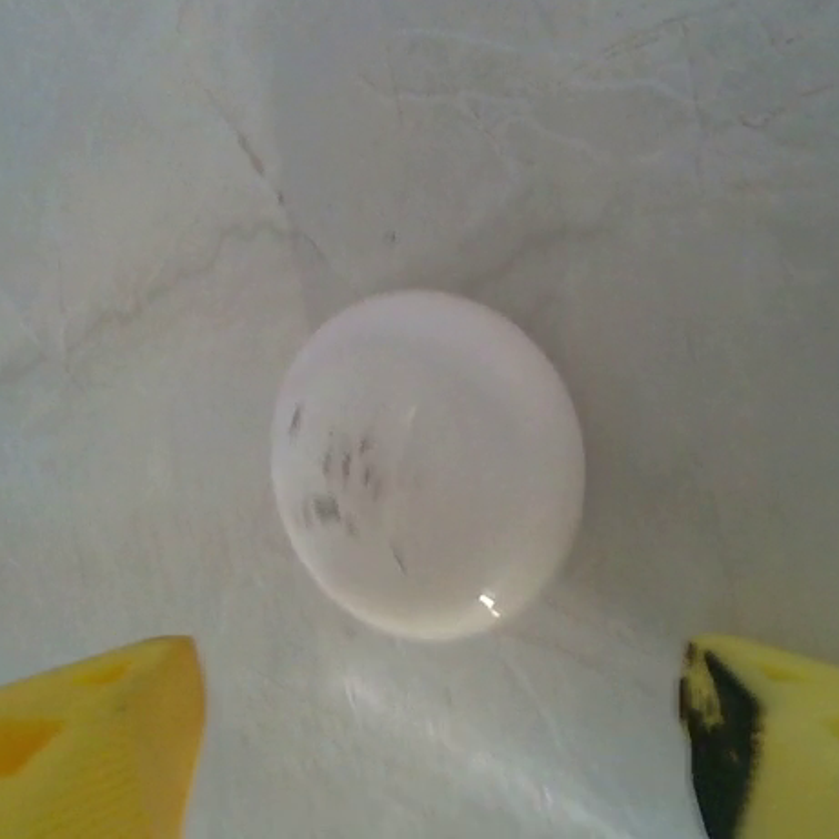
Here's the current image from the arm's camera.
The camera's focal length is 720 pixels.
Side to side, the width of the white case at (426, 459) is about five centimetres.
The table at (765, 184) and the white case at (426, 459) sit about six centimetres from each other.
